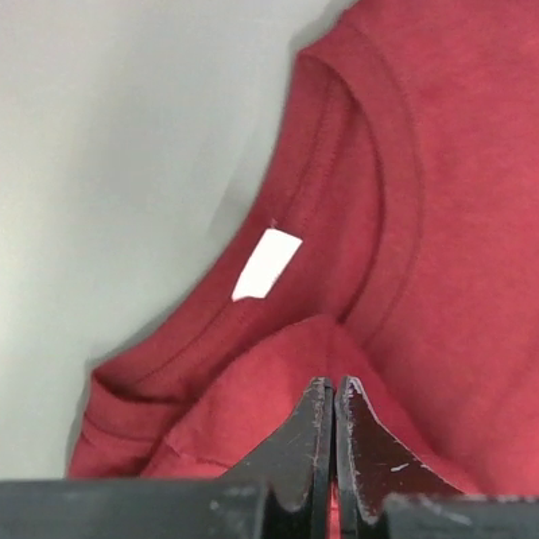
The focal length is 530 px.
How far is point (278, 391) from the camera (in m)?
0.236
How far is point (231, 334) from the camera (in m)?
0.242
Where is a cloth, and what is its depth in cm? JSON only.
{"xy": [511, 181], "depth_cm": 25.3}
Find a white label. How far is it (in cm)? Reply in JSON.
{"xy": [278, 247], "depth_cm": 23.3}
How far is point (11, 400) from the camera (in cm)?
22.8
